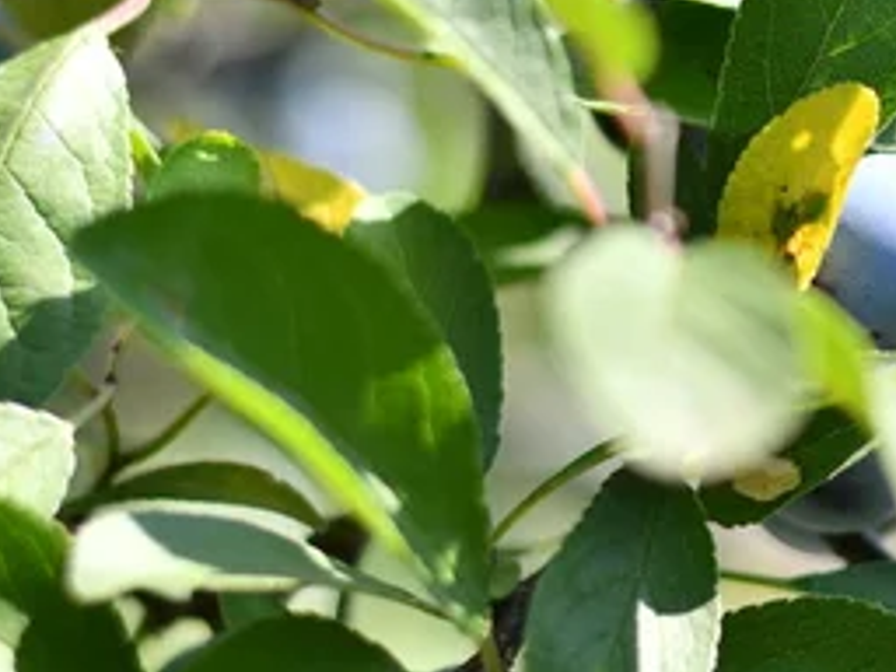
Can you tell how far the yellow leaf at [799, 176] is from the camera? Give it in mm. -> Looks like 241 millimetres.
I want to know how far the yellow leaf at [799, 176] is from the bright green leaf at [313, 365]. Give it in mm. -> It comes to 36 millimetres.
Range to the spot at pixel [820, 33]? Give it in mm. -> Around 249 millimetres.
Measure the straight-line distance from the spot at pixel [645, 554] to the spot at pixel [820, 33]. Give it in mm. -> About 40 millimetres apart.
